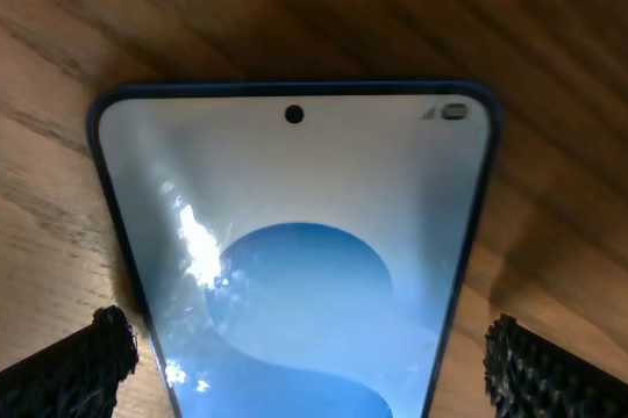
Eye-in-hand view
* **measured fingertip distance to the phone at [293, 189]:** 4 cm
